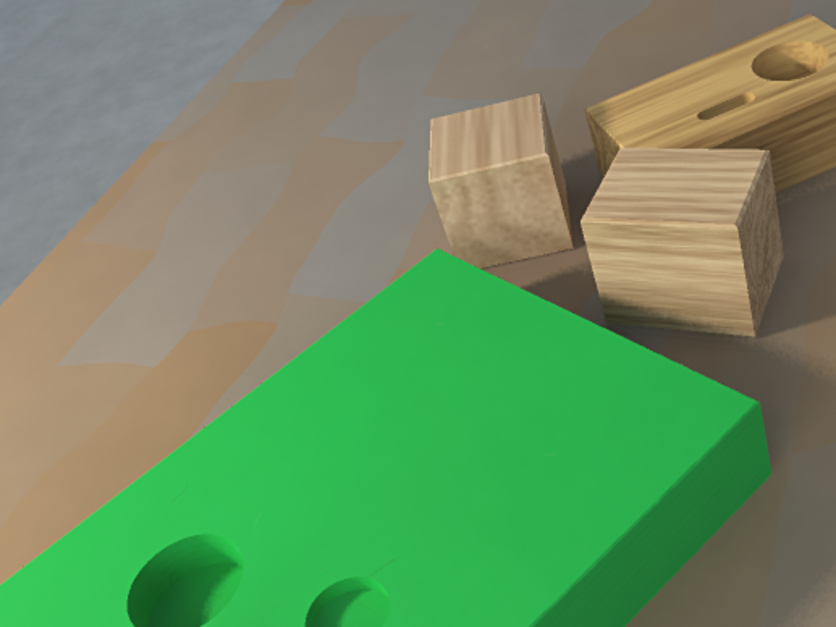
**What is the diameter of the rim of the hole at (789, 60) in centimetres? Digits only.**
2.6

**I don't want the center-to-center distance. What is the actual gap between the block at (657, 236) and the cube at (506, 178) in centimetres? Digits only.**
2.4

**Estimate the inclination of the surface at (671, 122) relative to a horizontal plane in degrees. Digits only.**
0

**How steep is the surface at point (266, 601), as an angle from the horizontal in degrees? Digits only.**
0

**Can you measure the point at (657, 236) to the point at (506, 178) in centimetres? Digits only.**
6.7

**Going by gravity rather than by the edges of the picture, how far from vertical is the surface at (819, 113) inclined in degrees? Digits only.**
0

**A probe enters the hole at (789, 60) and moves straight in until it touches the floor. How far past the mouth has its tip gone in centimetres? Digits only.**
1.2

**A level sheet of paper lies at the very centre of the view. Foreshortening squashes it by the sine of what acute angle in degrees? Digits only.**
37

